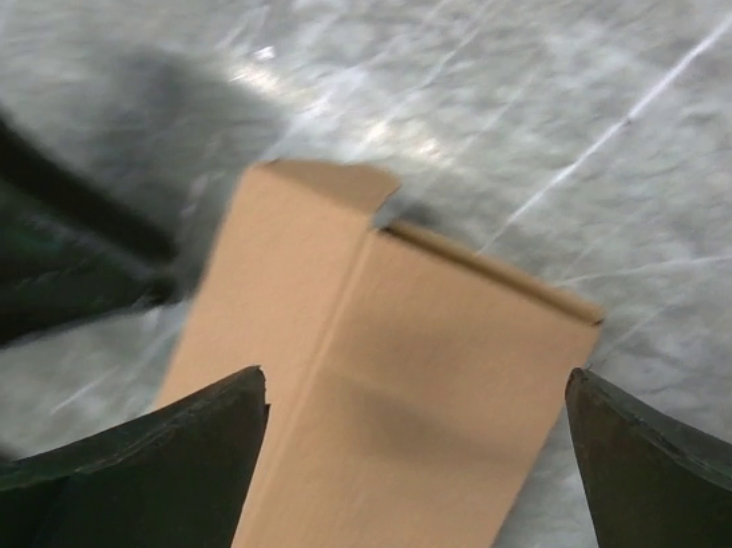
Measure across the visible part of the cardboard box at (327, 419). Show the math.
Actual span ≈ 13.9 cm
Opposite edges: (179, 346), (507, 509)
Apparent span = sqrt((507 - 179)^2 + (509 - 346)^2) = 366 px
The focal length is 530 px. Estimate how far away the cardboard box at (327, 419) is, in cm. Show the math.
Depth = focal length * actual span / apparent span = 530 * 13.9 / 366 = 20.1 cm
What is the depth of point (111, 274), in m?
0.21
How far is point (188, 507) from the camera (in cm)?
10.4
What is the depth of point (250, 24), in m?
0.25
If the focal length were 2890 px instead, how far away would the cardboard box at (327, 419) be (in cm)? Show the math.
Depth = focal length * actual span / apparent span = 2890 * 13.9 / 366 = 109.8 cm
